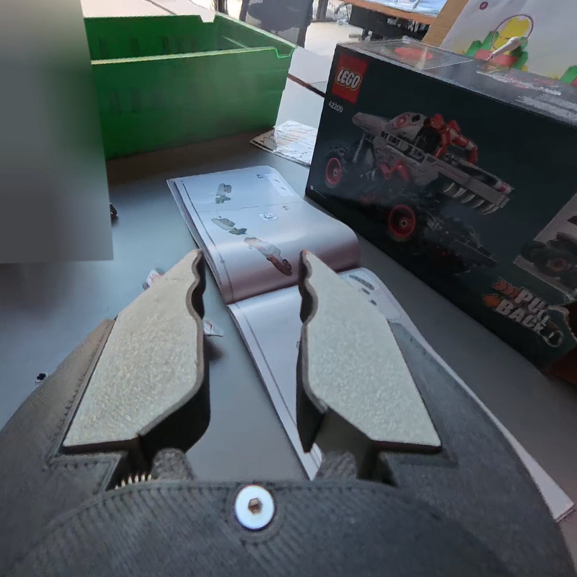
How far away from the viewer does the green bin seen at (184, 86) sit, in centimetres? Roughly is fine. 35 centimeters
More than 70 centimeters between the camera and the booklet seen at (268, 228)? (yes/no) no
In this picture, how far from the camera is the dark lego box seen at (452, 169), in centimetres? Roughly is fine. 24 centimeters
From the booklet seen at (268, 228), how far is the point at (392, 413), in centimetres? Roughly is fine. 23 centimeters
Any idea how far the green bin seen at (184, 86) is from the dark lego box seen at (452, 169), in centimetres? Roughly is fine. 29 centimeters
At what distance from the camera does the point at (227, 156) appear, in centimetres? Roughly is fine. 41 centimeters
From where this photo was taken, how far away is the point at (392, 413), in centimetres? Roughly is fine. 7 centimeters
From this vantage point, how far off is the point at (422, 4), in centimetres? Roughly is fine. 181 centimeters
